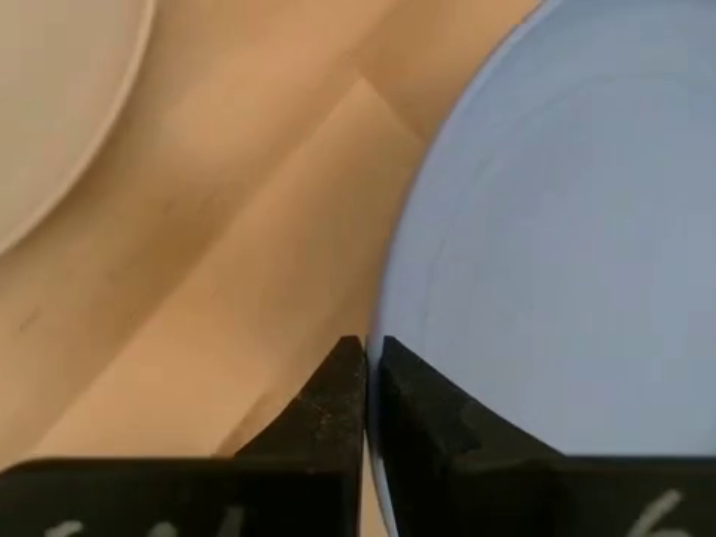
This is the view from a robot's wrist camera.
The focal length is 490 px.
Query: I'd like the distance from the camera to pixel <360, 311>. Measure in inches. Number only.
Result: 6.3
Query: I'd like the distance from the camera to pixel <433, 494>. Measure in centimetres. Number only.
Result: 6.5
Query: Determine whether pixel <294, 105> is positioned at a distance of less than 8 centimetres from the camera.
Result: No
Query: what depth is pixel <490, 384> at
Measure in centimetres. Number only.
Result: 13.2
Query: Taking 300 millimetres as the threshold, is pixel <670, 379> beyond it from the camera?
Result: No
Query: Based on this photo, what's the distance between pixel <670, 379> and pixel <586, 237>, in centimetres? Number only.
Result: 5.9
